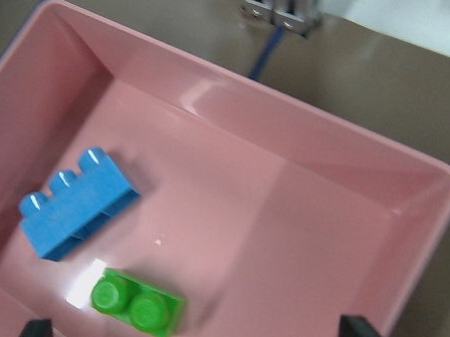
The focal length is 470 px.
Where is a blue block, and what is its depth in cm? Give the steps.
Position in the image: (57, 223)
Endpoints: (28, 239), (118, 169)
Size in pixels = √((118 − 28)² + (239 − 169)²) = 114 px
Physical size ≈ 9.5 cm
Distance = focal length × physical size / size in pixels = 470 × 9.5 / 114 = 39.2 cm
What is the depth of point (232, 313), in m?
0.369
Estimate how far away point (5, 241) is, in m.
0.433
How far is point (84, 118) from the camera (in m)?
0.451
